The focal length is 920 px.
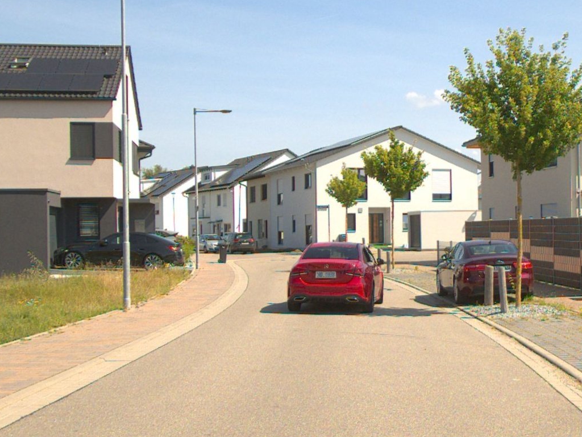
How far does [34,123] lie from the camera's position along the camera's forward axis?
36676 millimetres

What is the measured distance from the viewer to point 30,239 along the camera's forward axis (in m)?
34.2

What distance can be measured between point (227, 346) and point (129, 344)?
1.34m

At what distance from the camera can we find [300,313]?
1885cm

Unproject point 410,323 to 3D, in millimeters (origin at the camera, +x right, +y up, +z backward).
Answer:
(2203, -1850, -16791)

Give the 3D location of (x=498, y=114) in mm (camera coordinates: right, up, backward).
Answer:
(4124, 1990, -18031)

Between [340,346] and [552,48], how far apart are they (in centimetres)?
895

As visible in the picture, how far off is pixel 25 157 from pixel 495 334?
2592 centimetres

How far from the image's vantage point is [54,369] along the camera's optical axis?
10692mm

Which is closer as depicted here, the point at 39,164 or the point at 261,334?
the point at 261,334

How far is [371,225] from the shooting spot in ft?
219

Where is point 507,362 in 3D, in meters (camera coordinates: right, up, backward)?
(2.74, -1.74, -11.40)

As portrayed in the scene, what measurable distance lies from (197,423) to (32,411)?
1.57m

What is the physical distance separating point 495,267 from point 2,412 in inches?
561

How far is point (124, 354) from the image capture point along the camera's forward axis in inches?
480

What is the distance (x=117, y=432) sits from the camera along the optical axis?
7377 mm

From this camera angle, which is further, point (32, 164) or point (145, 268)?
point (32, 164)

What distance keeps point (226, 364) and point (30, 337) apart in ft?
13.1

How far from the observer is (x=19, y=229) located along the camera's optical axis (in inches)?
1342

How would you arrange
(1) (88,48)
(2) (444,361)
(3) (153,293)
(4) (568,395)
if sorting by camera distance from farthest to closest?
(1) (88,48), (3) (153,293), (2) (444,361), (4) (568,395)

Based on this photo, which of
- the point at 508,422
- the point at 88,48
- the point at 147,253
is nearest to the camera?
the point at 508,422

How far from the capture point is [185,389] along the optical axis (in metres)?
9.38
